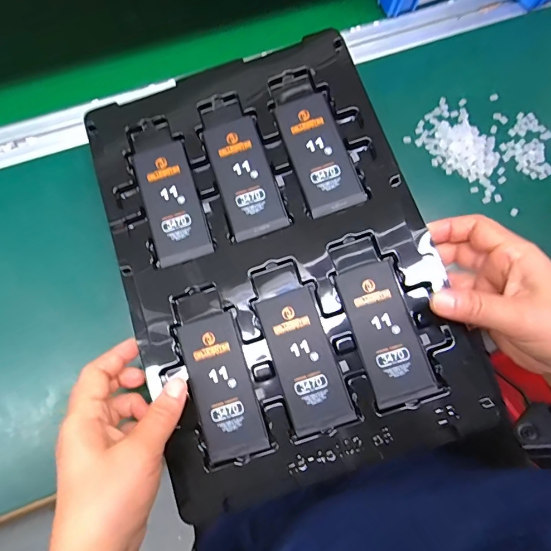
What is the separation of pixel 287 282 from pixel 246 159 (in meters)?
0.106

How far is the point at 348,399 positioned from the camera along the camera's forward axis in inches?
11.60

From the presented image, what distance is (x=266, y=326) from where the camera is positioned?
12.18 inches

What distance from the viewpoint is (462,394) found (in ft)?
0.943

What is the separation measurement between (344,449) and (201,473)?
0.099 m

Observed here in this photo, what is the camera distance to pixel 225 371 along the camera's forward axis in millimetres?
305

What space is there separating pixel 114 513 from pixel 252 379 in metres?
0.117

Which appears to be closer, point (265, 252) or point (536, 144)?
point (265, 252)

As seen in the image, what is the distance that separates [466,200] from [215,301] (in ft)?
0.929

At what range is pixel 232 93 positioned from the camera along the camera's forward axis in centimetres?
34.8

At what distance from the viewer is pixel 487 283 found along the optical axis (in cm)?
30.9

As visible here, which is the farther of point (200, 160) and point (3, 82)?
point (3, 82)

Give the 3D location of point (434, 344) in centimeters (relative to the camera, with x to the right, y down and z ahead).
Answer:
(11.3, 4.9, 29.8)

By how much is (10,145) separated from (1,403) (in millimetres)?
243

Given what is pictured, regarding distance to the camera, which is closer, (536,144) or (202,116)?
(202,116)

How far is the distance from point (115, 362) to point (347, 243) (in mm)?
190

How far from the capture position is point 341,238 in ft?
1.047

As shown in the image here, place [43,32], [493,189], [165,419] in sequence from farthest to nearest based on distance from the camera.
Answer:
[43,32]
[493,189]
[165,419]

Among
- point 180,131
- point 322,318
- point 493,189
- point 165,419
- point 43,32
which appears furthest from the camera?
point 43,32

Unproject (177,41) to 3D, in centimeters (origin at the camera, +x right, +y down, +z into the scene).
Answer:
(-14.8, -35.3, 63.4)

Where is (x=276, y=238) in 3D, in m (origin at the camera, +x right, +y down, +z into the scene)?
(0.001, -0.028, 0.322)

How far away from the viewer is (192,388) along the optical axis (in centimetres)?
30.3

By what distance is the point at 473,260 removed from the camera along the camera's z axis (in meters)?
0.318
